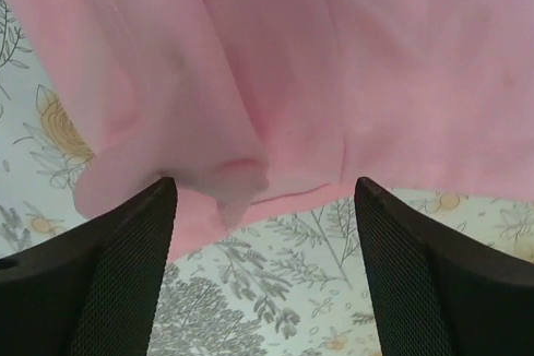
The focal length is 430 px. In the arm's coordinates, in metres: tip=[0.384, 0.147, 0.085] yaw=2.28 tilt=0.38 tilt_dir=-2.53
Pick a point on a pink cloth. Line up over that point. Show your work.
Pink cloth: pixel (261, 34)
Spot straight below the gripper: (260, 107)
Error right in the picture ~ 0.001 m
Error up in the picture ~ 0.036 m
Picture right, in the arm's axes = (cos(yaw), sin(yaw)) = (cos(2.28), sin(2.28)) = (-0.651, 0.759)
Picture up, in the arm's axes = (-sin(yaw), cos(yaw)) = (-0.759, -0.651)
Move = error right * picture right + error up * picture up = 0.001 * (-0.651, 0.759) + 0.036 * (-0.759, -0.651) = (-0.028, -0.023) m
Target = tip + move = (0.384, 0.147) + (-0.028, -0.023) = (0.356, 0.124) m
Length of the move = sqrt((-0.028)**2 + (-0.023)**2) = 0.036 m
Lined up already (within 0.02 m)? 0.036 >= 0.02, so no
